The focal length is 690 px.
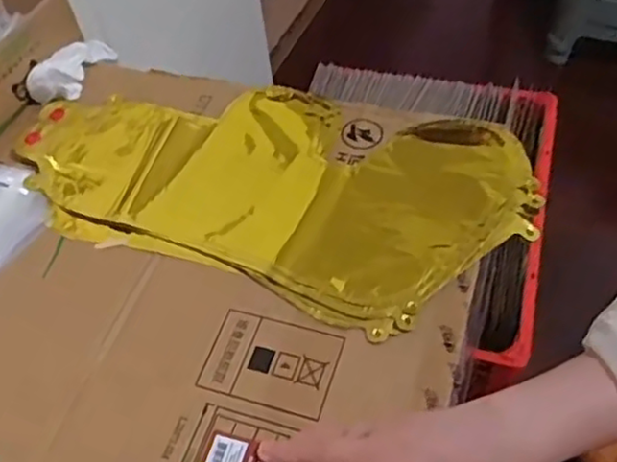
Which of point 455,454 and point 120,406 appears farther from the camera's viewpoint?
point 120,406

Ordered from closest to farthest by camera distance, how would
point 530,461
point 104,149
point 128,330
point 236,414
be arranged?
point 530,461 < point 236,414 < point 128,330 < point 104,149

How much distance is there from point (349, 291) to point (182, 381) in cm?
13.6

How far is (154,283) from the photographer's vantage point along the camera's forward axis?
542mm

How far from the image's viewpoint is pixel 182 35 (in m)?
1.385

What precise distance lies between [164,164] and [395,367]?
0.965 feet

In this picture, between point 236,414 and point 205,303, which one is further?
point 205,303

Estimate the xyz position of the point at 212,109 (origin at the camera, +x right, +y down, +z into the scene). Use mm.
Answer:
(-96, -121, 691)

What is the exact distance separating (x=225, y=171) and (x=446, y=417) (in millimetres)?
298

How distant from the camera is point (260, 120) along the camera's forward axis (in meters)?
0.635

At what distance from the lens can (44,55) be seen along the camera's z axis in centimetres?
68.5

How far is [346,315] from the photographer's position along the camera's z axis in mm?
505

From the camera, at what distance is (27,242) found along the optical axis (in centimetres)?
57.7

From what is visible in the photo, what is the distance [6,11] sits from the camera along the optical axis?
0.732 m

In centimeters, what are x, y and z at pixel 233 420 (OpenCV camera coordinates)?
(-5.0, 12.6, 46.2)

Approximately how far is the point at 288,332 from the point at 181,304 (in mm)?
86

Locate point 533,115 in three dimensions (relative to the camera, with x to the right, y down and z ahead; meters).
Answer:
(0.337, -0.173, 1.028)

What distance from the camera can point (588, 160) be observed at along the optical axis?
2.104 m

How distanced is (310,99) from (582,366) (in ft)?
1.170

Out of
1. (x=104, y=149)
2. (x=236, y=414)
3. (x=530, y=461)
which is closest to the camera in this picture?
(x=530, y=461)

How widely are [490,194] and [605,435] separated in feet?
0.750

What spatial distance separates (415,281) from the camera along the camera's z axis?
0.520m

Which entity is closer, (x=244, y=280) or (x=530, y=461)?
(x=530, y=461)
